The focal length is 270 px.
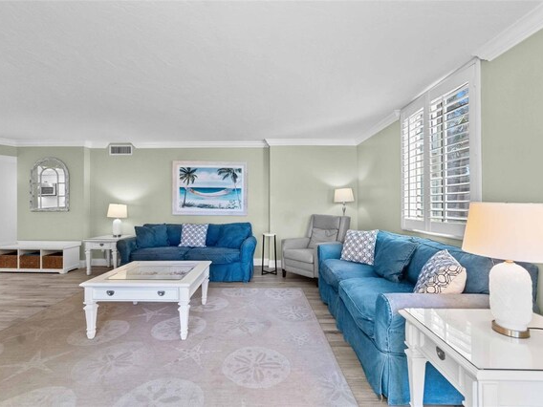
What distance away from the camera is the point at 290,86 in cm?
275

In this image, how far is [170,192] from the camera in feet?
17.3

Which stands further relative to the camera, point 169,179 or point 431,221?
point 169,179

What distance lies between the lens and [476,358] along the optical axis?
3.40ft

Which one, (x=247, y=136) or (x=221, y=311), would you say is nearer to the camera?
(x=221, y=311)

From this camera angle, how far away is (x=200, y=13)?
5.56 feet

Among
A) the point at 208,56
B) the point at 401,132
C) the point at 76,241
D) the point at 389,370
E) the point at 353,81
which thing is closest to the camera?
the point at 389,370

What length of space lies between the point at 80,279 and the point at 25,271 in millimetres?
1245

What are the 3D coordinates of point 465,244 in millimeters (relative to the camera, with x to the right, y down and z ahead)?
(1014, 213, 1408)

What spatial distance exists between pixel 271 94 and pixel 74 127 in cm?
344

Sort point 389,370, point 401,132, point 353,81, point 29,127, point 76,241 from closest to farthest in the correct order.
point 389,370 → point 353,81 → point 401,132 → point 29,127 → point 76,241

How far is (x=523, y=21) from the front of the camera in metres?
1.71

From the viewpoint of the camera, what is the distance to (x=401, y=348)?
1633mm

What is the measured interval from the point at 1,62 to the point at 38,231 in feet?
13.4

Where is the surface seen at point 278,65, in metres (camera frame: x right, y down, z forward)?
(0.06, -1.20, 2.33)

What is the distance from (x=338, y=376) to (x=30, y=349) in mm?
2533

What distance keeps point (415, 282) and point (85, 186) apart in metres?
5.72

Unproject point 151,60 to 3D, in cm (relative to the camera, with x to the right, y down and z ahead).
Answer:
(-102, -122, 227)

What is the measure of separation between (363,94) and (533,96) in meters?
1.49

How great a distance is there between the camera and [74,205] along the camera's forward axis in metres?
5.19

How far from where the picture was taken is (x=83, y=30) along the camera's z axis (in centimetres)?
186

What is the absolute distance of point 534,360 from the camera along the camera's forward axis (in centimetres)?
103

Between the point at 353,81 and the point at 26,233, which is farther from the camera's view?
the point at 26,233
